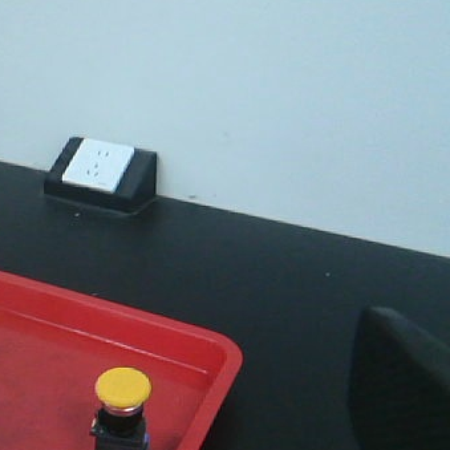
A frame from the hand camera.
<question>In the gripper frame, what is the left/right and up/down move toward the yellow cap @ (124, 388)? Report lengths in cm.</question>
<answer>left: 1.5 cm / down: 21.7 cm</answer>
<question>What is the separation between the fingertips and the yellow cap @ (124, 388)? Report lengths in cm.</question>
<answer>~34.9 cm</answer>
